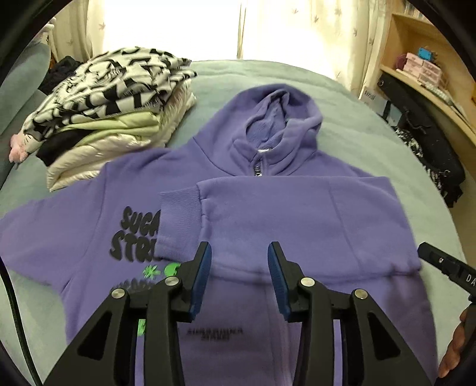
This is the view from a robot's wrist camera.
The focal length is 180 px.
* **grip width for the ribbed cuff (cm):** 4.7
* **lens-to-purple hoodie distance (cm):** 22.5
